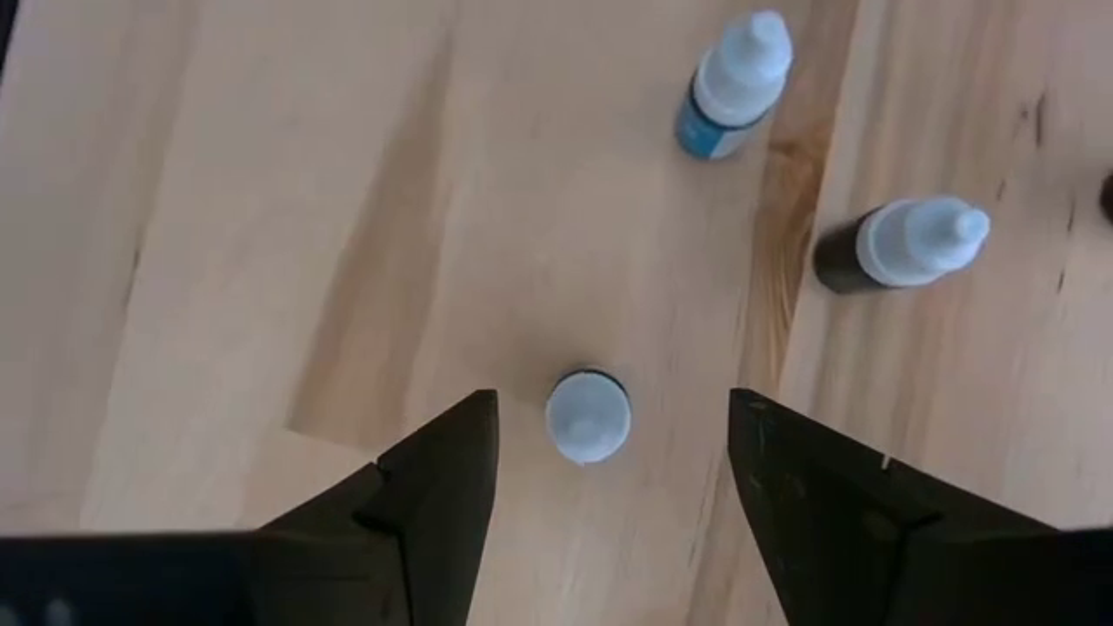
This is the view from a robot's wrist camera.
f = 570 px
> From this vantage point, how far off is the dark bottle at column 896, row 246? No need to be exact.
roughly 0.11 m
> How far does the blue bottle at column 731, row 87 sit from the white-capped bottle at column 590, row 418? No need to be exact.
roughly 0.07 m
